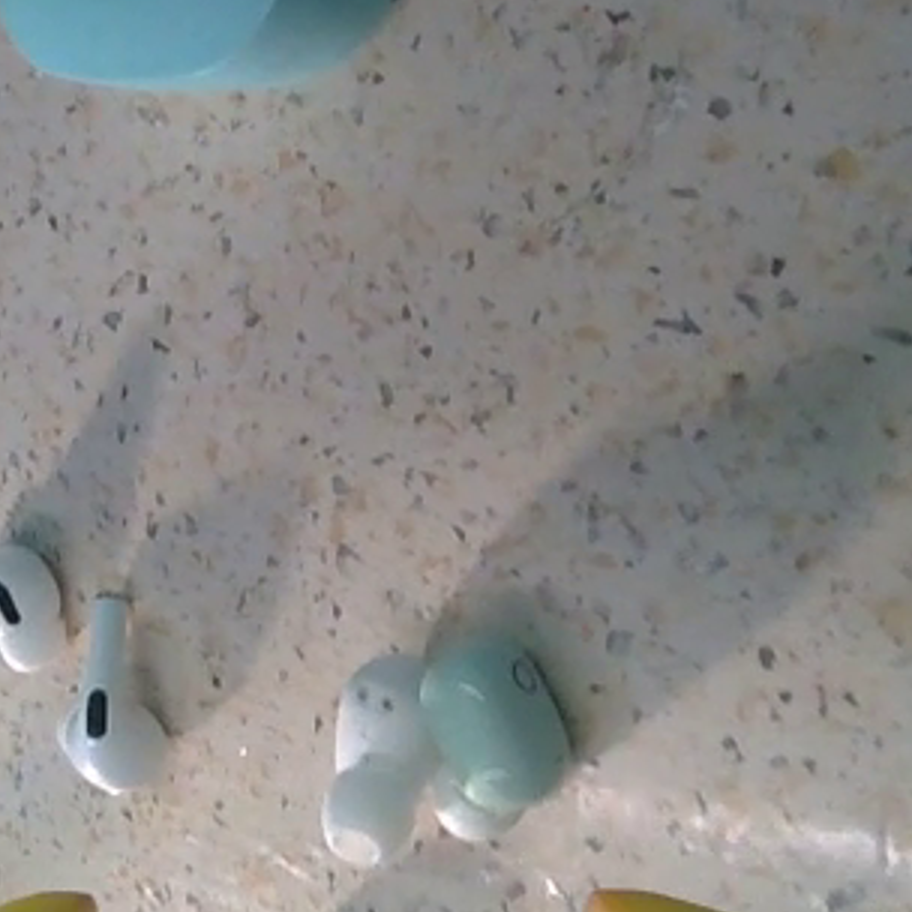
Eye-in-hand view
To be placed on the white earbud seen at (7, 595), does the pale earbud seen at (388, 757) have to go down or up in the frame?
Answer: Up
Given that the pale earbud seen at (388, 757) won't move, must the white earbud seen at (7, 595) go left or right to reach it?
Answer: Right
